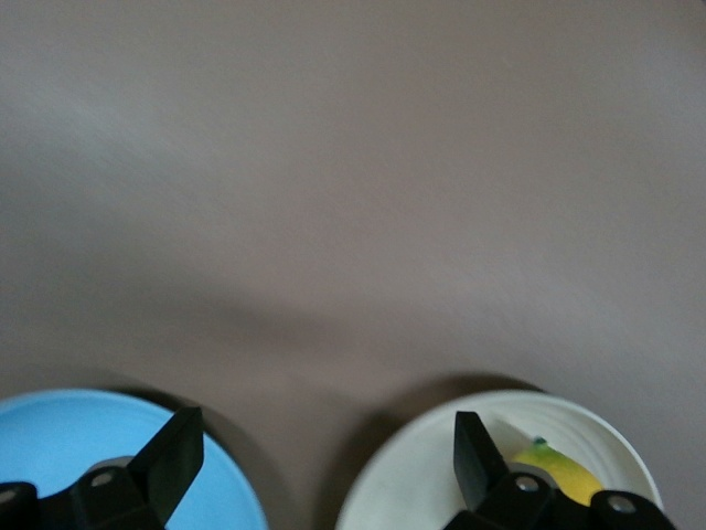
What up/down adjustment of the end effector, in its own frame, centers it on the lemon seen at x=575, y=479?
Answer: Down by 5.8 cm.
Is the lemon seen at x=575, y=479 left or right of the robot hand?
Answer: Right.
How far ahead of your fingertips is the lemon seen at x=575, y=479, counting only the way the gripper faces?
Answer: 6.3 cm.
